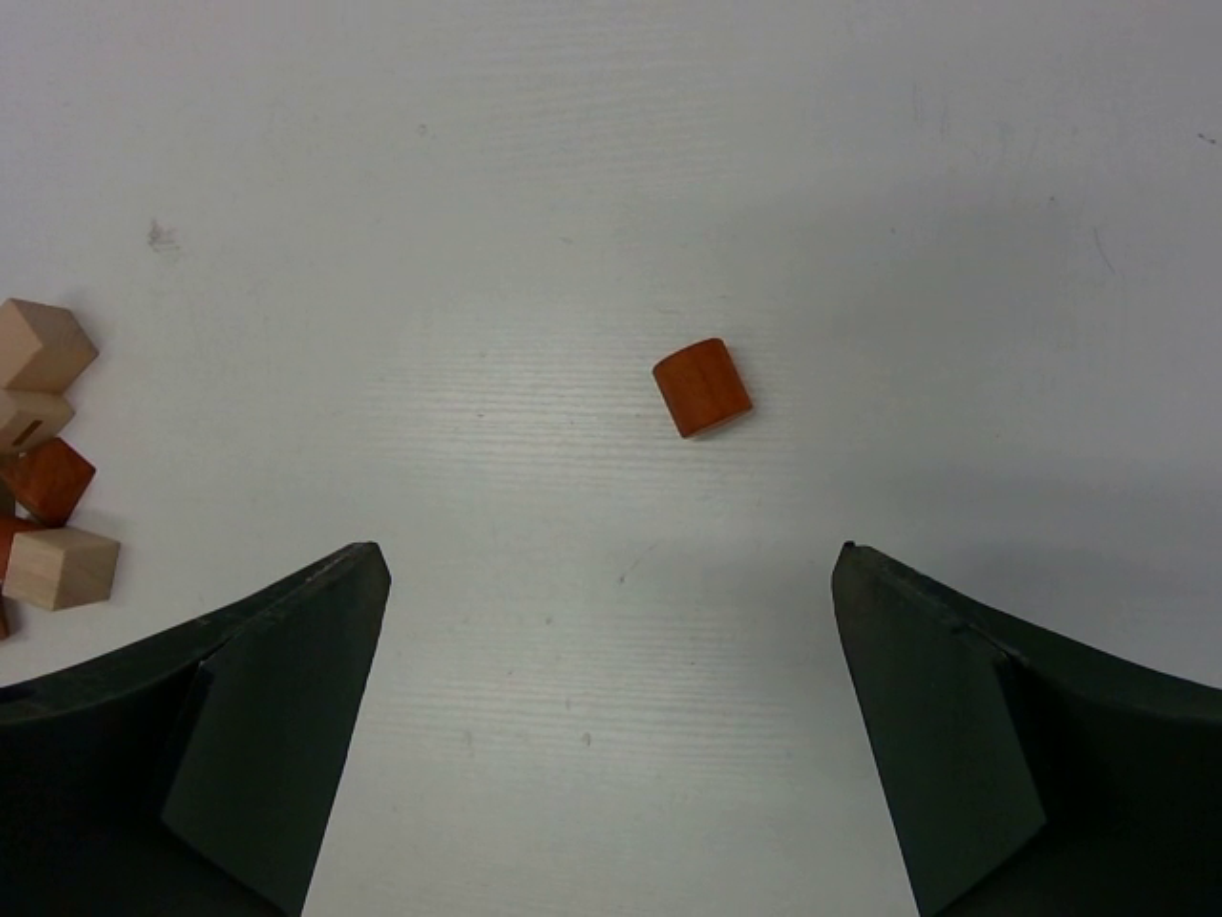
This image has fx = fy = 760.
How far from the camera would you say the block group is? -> around 0.353 m
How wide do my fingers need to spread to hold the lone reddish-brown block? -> around 0.029 m
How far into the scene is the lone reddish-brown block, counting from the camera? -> around 0.273 m
